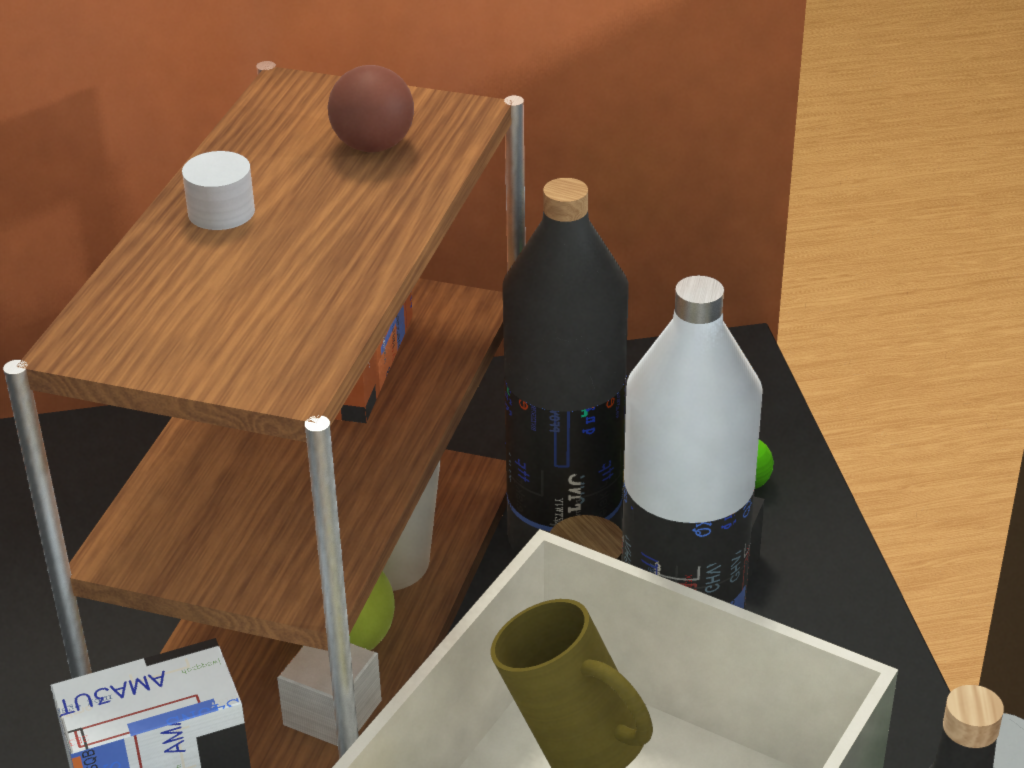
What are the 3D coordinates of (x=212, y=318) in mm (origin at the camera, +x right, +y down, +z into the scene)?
(-176, -39, 1148)

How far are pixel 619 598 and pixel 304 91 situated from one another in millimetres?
413

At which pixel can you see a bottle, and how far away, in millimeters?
(692, 450), 1242 millimeters

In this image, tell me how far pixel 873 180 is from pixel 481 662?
244.2 cm

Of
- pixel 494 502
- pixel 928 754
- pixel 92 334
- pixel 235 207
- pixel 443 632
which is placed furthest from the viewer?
pixel 494 502

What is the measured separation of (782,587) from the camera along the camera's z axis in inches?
57.17

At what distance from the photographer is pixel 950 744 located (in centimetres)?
105.5

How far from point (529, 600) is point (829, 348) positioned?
6.288 feet

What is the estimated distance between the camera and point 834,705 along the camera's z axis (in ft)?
4.125

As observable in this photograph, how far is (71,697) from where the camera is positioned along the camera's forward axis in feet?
3.722

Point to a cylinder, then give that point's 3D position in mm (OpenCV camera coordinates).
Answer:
(218,190), at (-181, -119, 1205)

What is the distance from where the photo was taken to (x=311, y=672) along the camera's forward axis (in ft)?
4.274

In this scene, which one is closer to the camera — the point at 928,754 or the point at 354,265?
the point at 354,265

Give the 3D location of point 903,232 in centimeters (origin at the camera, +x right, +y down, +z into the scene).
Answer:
(68.9, -26.7, 343.3)

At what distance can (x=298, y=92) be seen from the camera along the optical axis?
135.8 cm

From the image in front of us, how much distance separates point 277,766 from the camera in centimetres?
130.2

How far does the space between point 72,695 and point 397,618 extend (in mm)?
325

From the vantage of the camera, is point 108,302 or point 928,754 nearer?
point 108,302

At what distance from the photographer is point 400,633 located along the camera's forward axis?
1.399 meters
